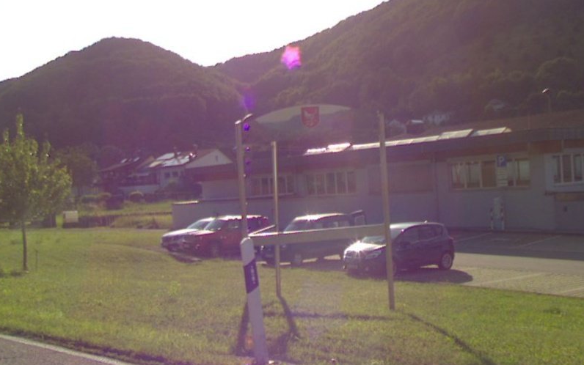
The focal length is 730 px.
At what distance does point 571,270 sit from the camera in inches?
958

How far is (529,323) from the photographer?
41.0 ft

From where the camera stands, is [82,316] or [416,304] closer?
[82,316]

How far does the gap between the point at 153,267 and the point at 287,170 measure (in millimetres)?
24248

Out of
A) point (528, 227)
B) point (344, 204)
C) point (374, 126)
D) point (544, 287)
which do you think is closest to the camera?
point (374, 126)

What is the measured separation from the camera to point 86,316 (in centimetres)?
1111

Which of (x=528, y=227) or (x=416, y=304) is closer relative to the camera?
(x=416, y=304)

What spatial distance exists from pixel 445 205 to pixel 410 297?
80.6ft

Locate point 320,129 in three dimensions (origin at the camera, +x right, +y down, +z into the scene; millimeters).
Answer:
(487, -915, 13135)

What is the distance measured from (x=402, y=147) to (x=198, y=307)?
30910 mm

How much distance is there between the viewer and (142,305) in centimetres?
1204

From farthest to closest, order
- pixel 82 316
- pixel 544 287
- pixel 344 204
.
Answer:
pixel 344 204
pixel 544 287
pixel 82 316

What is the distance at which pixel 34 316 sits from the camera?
10.2 m

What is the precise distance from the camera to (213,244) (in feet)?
103

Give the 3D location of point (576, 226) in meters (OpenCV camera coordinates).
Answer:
(13.28, 2.01, 35.38)

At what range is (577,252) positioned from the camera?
29857mm

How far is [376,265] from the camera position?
22.9m

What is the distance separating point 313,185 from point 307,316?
38019mm

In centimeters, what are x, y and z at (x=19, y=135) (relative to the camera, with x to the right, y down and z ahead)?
(-823, -140, 2160)

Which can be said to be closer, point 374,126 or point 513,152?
point 374,126

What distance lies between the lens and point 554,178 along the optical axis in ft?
120

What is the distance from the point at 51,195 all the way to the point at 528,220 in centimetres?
2424

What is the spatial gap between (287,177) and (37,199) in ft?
102
